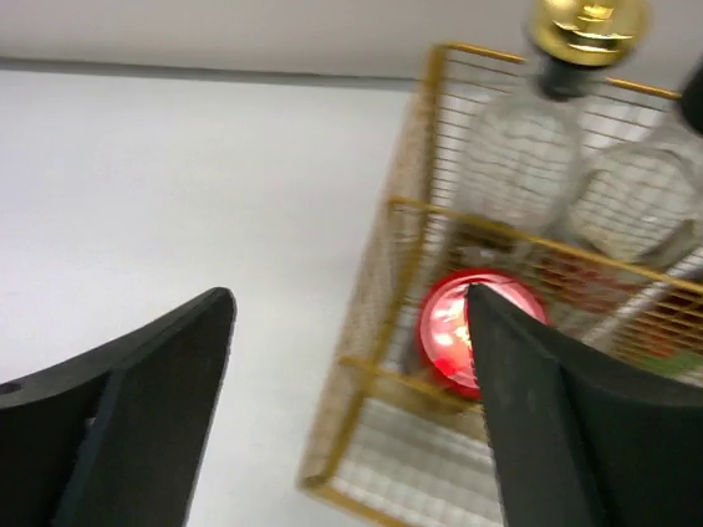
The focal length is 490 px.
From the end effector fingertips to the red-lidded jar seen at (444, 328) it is 10.6 cm.
